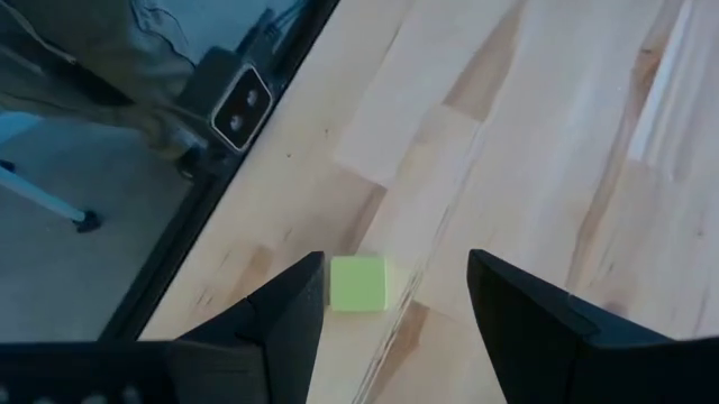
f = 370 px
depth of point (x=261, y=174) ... 24cm
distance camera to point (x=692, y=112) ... 25cm
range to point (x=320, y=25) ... 27cm
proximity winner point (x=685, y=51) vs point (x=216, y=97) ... point (x=216, y=97)
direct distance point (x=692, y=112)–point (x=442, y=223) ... 19cm
